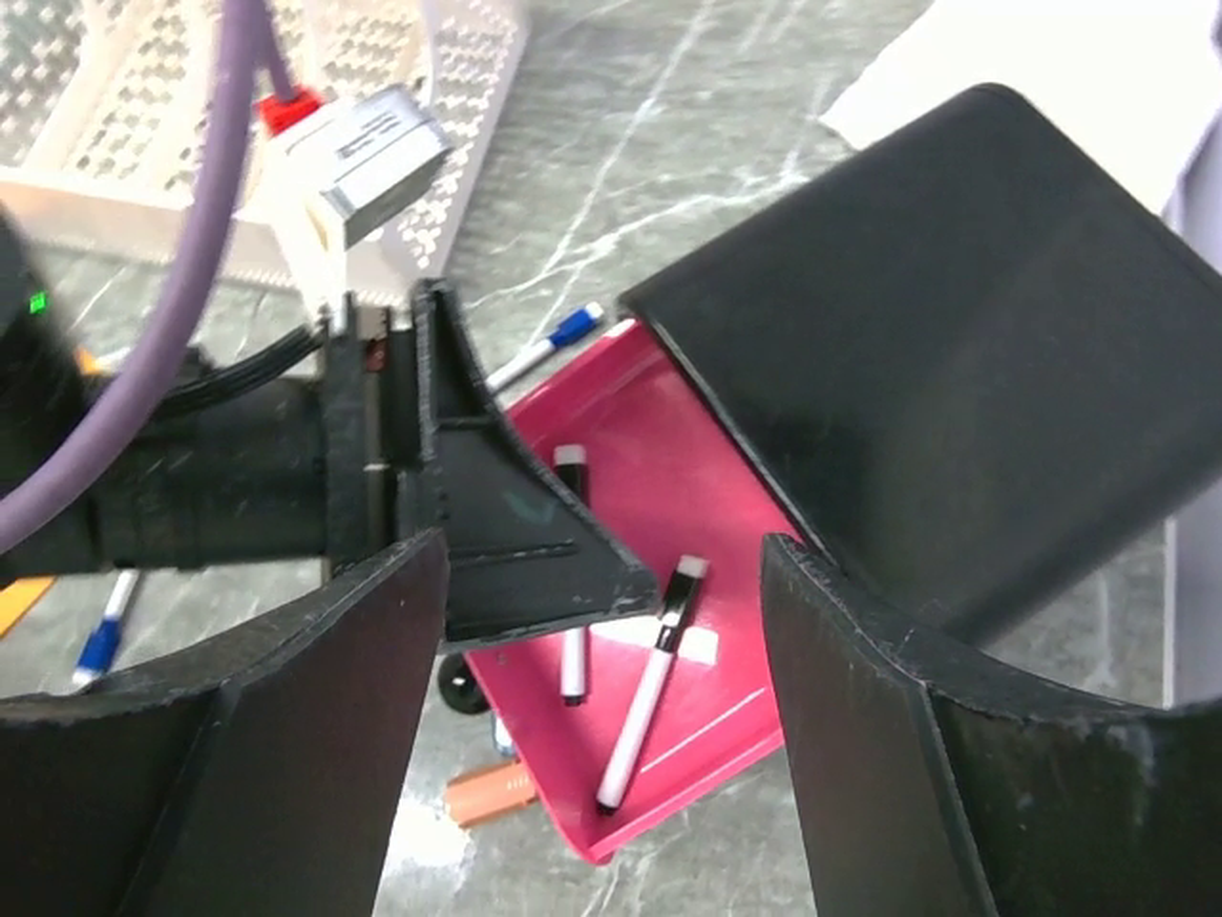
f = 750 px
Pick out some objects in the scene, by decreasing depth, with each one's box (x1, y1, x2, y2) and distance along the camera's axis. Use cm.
1. white plastic basket: [0, 0, 527, 304], 58.3 cm
2. blue marker: [487, 304, 605, 394], 48.8 cm
3. white paper: [823, 0, 1222, 212], 46.3 cm
4. orange wooden block: [445, 760, 537, 829], 40.2 cm
5. red plastic box: [468, 323, 792, 864], 32.9 cm

